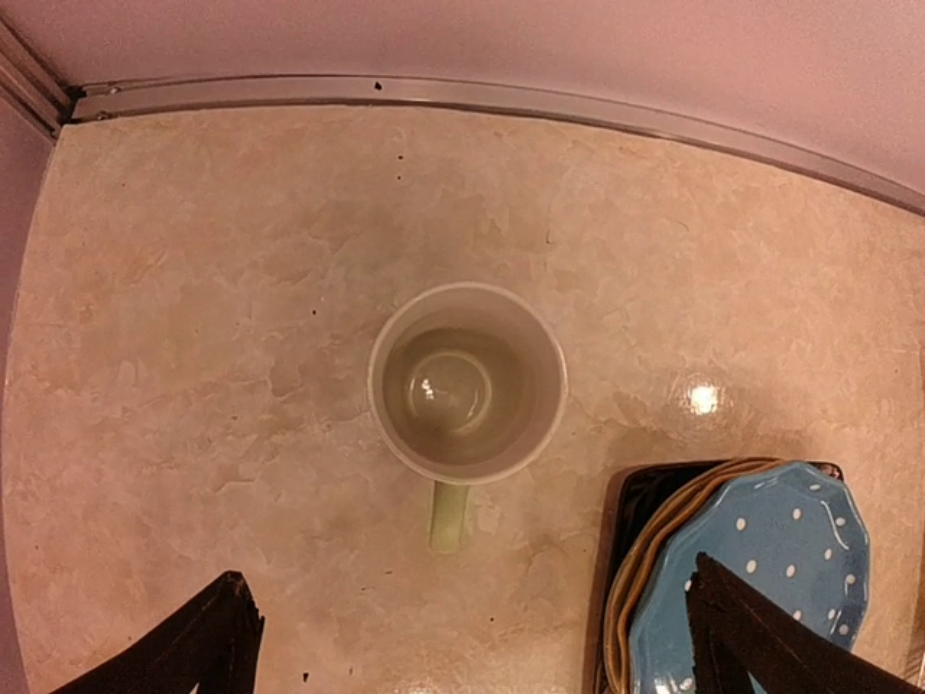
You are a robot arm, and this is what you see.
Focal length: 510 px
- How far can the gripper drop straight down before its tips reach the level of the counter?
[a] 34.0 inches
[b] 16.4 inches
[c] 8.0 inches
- [c]
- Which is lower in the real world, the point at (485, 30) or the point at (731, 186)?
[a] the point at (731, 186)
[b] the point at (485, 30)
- [a]
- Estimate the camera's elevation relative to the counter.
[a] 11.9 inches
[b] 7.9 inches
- [a]
